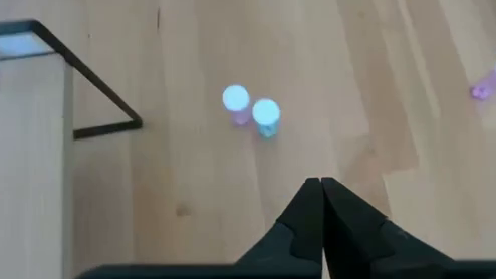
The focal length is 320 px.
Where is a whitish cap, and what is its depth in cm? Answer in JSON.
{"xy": [234, 94], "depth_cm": 33.0}
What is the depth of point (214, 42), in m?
0.41
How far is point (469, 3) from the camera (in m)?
0.45
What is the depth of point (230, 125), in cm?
38.4
